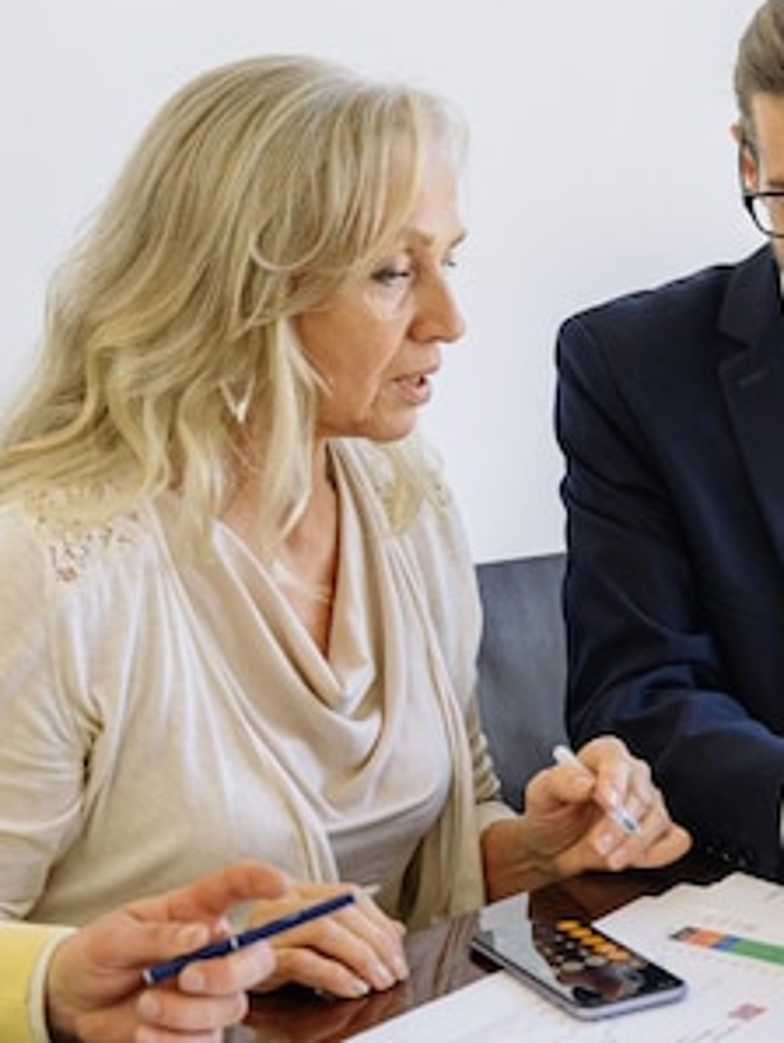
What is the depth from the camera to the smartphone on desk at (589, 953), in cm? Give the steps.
Edges: (489, 906), (664, 1004)
Actual span parallel to the image plane ≈ 13.9 cm
Span in the image = √((664 − 489)² + (1004 − 906)²) = 201 px
Focal length ≈ 2520 px
Distance from the camera = focal length × actual span / span in the image = 2520 × 13.9 / 201 = 174.3 cm
